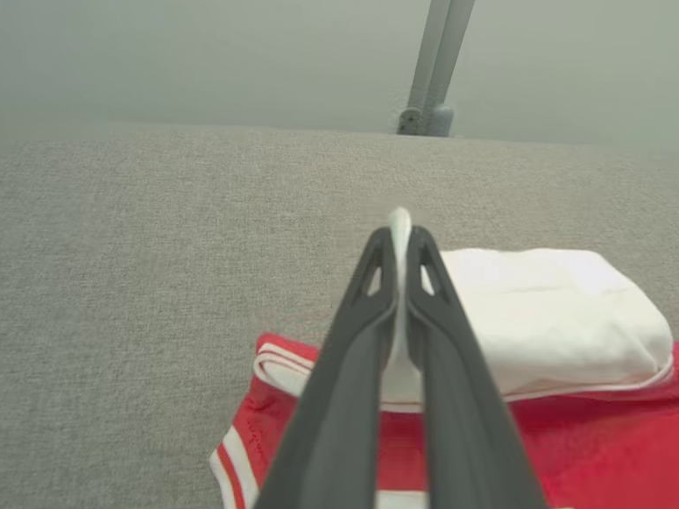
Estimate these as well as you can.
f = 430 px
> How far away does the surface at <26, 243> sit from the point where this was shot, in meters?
0.259 meters
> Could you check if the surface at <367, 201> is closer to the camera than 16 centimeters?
no
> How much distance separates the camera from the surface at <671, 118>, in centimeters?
79.8 centimeters
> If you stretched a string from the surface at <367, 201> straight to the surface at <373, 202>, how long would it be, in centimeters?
0.5 centimeters
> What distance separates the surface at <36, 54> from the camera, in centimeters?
58.2 centimeters
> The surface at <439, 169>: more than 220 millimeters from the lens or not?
yes
